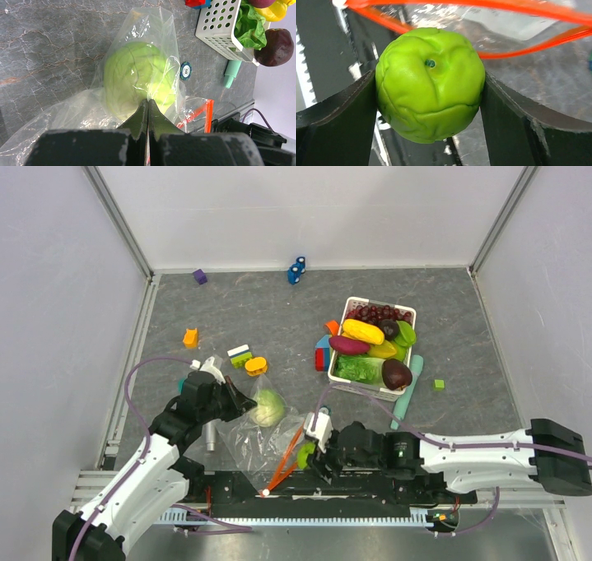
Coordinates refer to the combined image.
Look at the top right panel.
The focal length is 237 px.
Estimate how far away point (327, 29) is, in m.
0.25
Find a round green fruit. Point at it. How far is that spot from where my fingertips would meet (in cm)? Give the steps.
Where the fingertips would meet: at (429, 74), depth ≈ 15.0 cm
Round green fruit: at (429, 80), depth ≈ 11.4 cm
Forward = object depth - fingertip depth = 11.4 - 15.0 = -3.6 cm
Right of the fingertips ≈ 0.0 cm
Down from the fingertips ≈ -0.1 cm
Total distance = √(forward² + right² + down²) = √((-3.6)² + 0.0² + (-0.1)²) = 3.6 cm
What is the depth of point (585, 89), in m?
0.21
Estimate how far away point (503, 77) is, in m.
0.22
